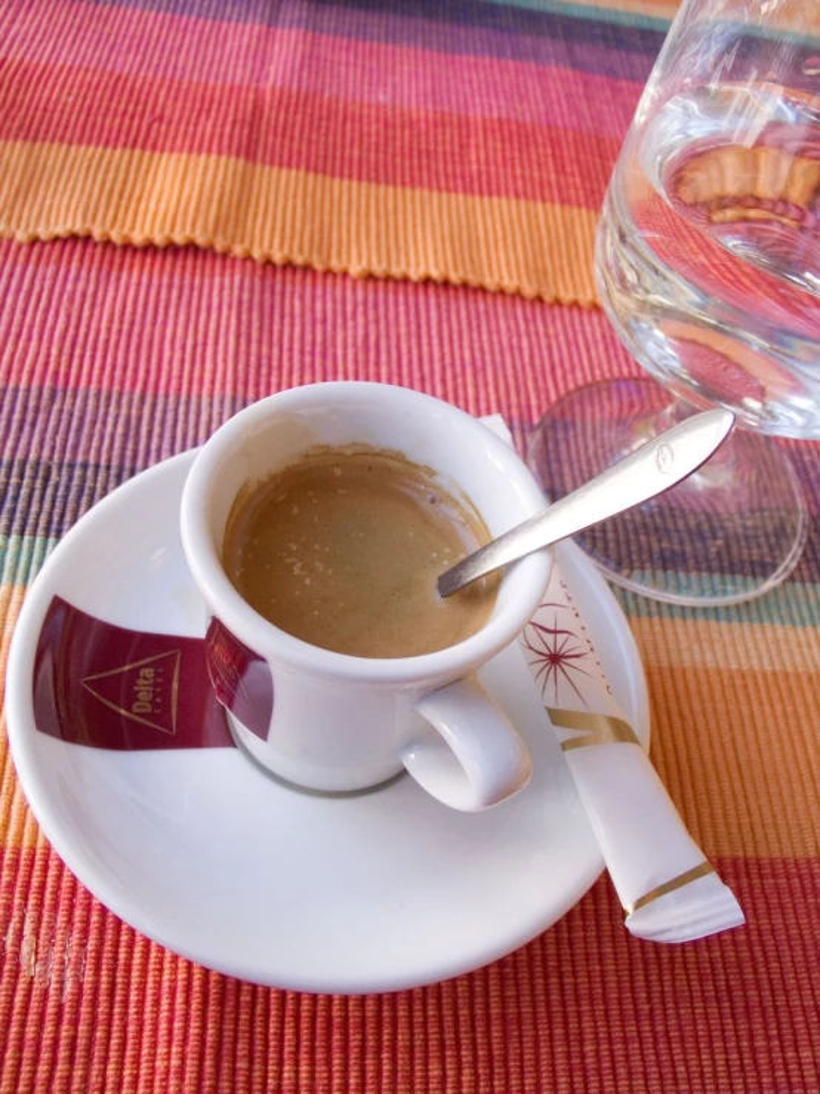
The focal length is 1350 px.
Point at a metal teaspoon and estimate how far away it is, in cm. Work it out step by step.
Position in the image: (601, 495)
Endpoints: (438, 589), (731, 421)
Size in the image = √((731 − 438)² + (589 − 421)²) = 338 px
Physical size ≈ 5.7 cm
Distance = focal length × physical size ÷ size in the image = 1350 × 5.7 ÷ 338 = 22.8 cm
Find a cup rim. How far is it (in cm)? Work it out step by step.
Position in the image: (320, 656)
Endpoints: (184, 502), (536, 606)
Size in the image = √((536 − 184)² + (606 − 502)²) = 367 px
Physical size ≈ 6.2 cm
Distance = focal length × physical size ÷ size in the image = 1350 × 6.2 ÷ 367 = 22.8 cm
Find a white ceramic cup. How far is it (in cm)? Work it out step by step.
Position in the image: (345, 690)
Endpoints: (316, 385), (440, 800)
Size in the image = √((440 − 316)² + (800 − 385)²) = 433 px
Physical size ≈ 7.7 cm
Distance = focal length × physical size ÷ size in the image = 1350 × 7.7 ÷ 433 = 24.0 cm
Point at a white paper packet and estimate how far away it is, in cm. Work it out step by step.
Position in the image: (620, 779)
Endpoints: (483, 419), (687, 939)
Size in the image = √((687 − 483)² + (939 − 419)²) = 559 px
Physical size ≈ 10.1 cm
Distance = focal length × physical size ÷ size in the image = 1350 × 10.1 ÷ 559 = 24.4 cm
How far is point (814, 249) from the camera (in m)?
0.316
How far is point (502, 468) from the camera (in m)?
0.255
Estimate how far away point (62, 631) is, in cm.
25.9
